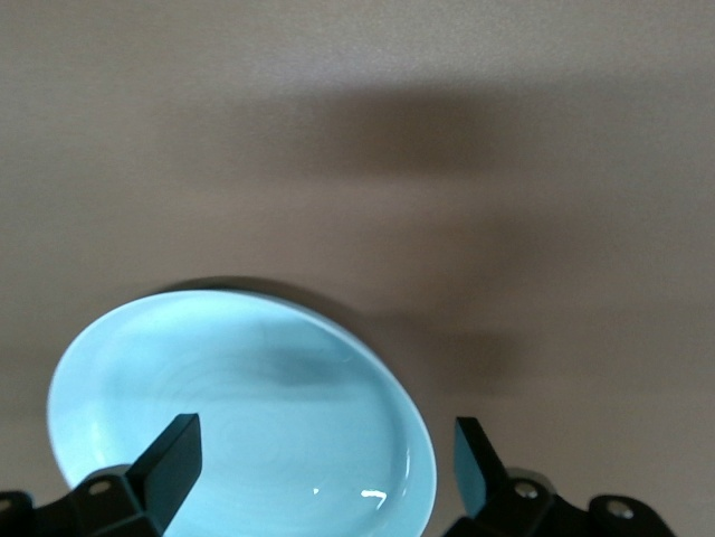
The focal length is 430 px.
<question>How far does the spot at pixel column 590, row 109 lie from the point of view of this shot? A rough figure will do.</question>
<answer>15 centimetres</answer>
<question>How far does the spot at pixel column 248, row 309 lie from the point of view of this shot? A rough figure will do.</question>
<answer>19 centimetres</answer>
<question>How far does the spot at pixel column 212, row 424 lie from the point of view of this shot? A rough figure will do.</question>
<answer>21 centimetres</answer>
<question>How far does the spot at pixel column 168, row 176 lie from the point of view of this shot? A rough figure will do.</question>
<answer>17 centimetres</answer>
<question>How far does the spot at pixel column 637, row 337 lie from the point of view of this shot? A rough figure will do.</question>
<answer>18 centimetres</answer>
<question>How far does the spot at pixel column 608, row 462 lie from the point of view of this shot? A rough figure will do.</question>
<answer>20 centimetres</answer>
